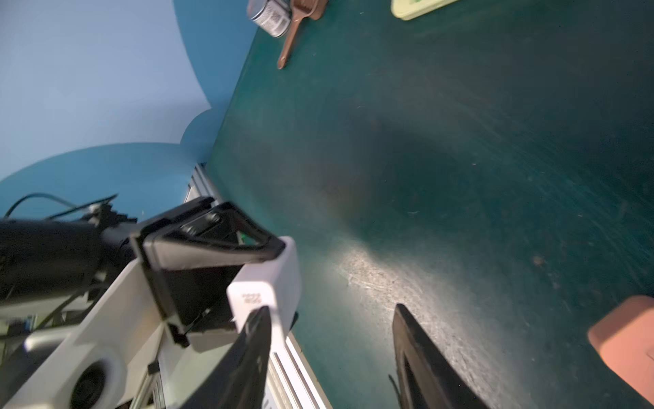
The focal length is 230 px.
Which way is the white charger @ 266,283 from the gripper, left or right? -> Left.
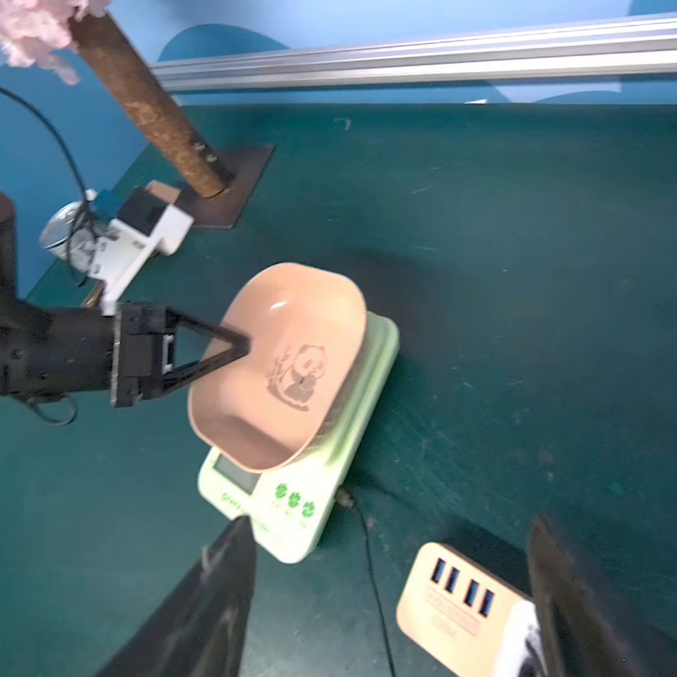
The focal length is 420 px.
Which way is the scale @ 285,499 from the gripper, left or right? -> Left.
